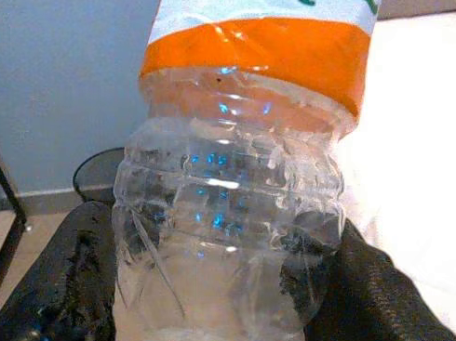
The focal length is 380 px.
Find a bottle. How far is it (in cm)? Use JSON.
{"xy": [228, 214], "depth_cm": 6.7}
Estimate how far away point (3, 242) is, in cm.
113.3
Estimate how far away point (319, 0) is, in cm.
6.3
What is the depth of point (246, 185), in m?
0.07
